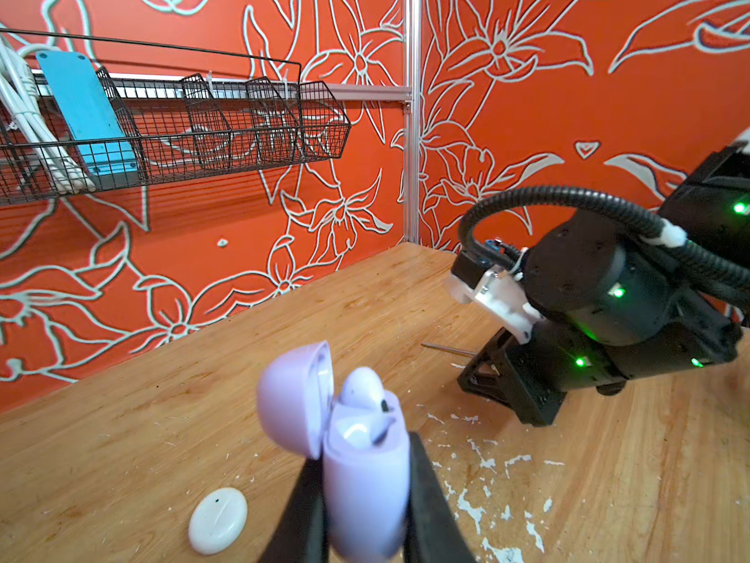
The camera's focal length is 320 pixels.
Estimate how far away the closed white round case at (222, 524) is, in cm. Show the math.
Physical size ≈ 4.7 cm
Opposite edges: (197, 505), (238, 536)
Size in pixels = √((238 − 197)² + (536 − 505)²) = 51 px
Distance from the camera = focal length × physical size / size in pixels = 320 × 4.7 / 51 = 29.5 cm
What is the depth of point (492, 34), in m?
0.713
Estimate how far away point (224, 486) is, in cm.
33.0
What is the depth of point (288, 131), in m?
0.649
